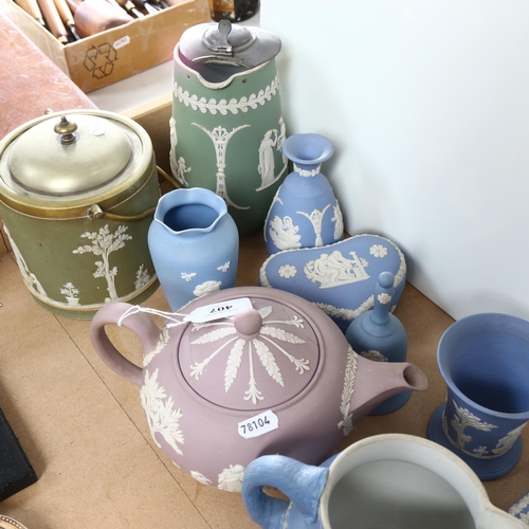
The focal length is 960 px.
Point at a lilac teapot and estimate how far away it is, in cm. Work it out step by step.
Location: (249, 379)
Edges: (103, 360), (423, 388)
Apparent size = √((423 - 103)² + (388 - 360)²) = 321 px
Real size ≈ 22.8 cm
Depth = focal length × real size / apparent size = 960 × 22.8 / 321 = 68.2 cm
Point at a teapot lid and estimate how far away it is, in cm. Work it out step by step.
Location: (251, 356)
Edges: (180, 369), (320, 343)
Apparent size = √((320 - 180)² + (369 - 343)²) = 142 px
Real size ≈ 10.0 cm
Depth = focal length × real size / apparent size = 960 × 10.0 / 142 = 67.6 cm
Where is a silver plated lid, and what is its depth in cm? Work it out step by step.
Location: (229, 44)
Edges: (179, 42), (280, 47)
Apparent size = √((280 - 179)² + (47 - 42)²) = 101 px
Real size ≈ 8.5 cm
Depth = focal length × real size / apparent size = 960 × 8.5 / 101 = 80.8 cm
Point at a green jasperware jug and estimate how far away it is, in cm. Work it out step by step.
Location: (230, 117)
Edges: (219, 22), (242, 234)
Apparent size = √((242 - 219)² + (234 - 22)²) = 213 px
Real size ≈ 18.3 cm
Depth = focal length × real size / apparent size = 960 × 18.3 / 213 = 82.5 cm
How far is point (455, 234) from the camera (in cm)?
79.9
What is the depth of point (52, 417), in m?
0.78
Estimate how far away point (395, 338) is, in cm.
74.9
